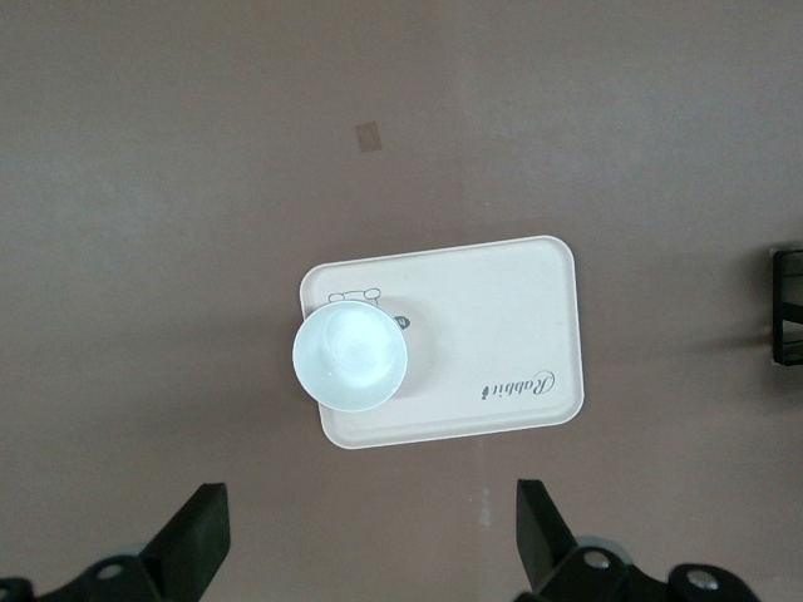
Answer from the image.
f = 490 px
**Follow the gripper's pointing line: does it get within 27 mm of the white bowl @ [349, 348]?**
no

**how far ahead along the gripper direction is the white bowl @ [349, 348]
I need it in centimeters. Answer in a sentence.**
The gripper's remaining advance to be level with the white bowl @ [349, 348] is 37.7 cm.

